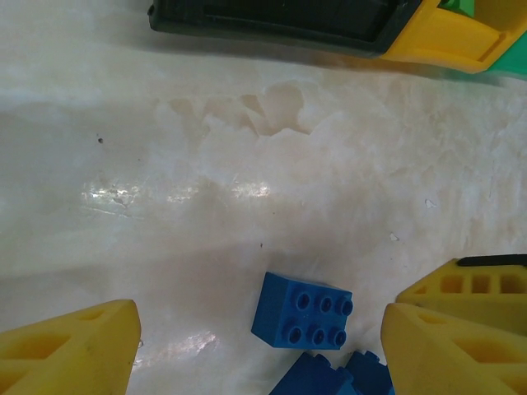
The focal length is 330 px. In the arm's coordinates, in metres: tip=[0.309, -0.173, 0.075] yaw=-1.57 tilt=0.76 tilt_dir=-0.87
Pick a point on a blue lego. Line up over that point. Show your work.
Blue lego: pixel (300, 314)
Going straight down, the gripper lands at: (180, 278)
Offset right in the image: about 0.055 m
Offset up in the image: about -0.021 m
Image right, in the arm's axes = (cos(yaw), sin(yaw)) = (cos(-1.57), sin(-1.57)) = (0.001, -1.000)
Image up, in the arm's axes = (-sin(yaw), cos(yaw)) = (1.000, 0.001)
Move = offset right * image right + offset up * image up = 0.055 * (0.001, -1.000) + (-0.021) * (1.000, 0.001) = (-0.021, -0.055) m
Target = tip + move = (0.309, -0.173) + (-0.021, -0.055) = (0.288, -0.228) m
Distance to move = sqrt((-0.021)^2 + (-0.055)^2) = 0.059 m
Lined up to begin with (within 0.02 m)? 0.059 >= 0.02, so no
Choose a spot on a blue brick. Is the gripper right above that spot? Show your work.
Blue brick: pixel (372, 378)
Going straight down, the gripper lands at: (180, 278)
Offset right in the image: about 0.112 m
Offset up in the image: about -0.070 m
Image right, in the arm's axes = (cos(yaw), sin(yaw)) = (cos(-1.57), sin(-1.57)) = (0.001, -1.000)
Image up, in the arm's axes = (-sin(yaw), cos(yaw)) = (1.000, 0.001)
Move = offset right * image right + offset up * image up = 0.112 * (0.001, -1.000) + (-0.070) * (1.000, 0.001) = (-0.070, -0.112) m
Target = tip + move = (0.309, -0.173) + (-0.070, -0.112) = (0.239, -0.285) m
Distance to move = sqrt((-0.070)^2 + (-0.112)^2) = 0.132 m
Lined up (within 0.02 m)? 0.132 >= 0.02, so no
